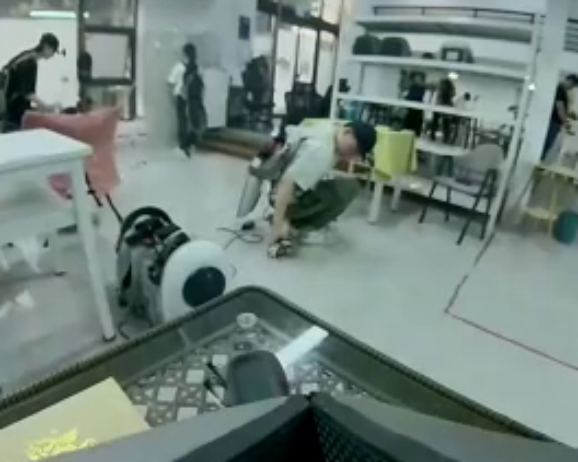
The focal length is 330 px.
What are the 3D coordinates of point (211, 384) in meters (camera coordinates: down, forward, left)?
(0.180, 0.364, 0.092)

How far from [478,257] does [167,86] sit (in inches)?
198.12

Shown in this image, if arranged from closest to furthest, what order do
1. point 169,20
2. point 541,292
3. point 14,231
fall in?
point 14,231 → point 541,292 → point 169,20

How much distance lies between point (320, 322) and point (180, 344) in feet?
0.675

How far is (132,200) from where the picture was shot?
2.770 meters

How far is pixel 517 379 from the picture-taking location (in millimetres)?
1193

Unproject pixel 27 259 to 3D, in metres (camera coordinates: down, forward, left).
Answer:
(0.173, 1.736, 1.609)

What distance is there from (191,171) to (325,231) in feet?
6.488

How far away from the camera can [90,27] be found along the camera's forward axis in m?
3.969

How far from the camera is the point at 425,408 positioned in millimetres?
357

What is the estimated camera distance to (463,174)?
2.458 meters

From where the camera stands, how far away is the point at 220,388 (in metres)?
0.366

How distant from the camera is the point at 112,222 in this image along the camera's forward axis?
236.9 centimetres

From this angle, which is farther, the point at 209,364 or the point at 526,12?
the point at 526,12

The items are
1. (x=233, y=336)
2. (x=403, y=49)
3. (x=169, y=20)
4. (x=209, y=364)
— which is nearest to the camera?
(x=209, y=364)

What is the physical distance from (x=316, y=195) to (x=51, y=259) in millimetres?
1688

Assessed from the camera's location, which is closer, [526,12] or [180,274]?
[180,274]

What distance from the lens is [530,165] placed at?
2.683 metres

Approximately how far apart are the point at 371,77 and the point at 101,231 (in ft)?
10.647

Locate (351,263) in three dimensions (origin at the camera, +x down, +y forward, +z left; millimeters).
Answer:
(206, 2031, -390)

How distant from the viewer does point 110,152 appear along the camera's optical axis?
6.577ft

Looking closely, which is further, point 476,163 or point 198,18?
point 198,18

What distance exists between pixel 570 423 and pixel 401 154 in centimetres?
214.6
